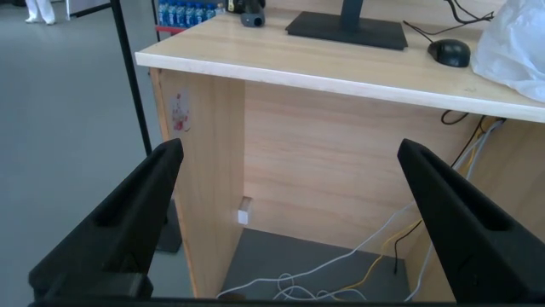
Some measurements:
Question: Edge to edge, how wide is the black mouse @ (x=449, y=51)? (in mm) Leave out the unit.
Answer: 67

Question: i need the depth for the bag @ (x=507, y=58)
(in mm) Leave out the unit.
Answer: 371

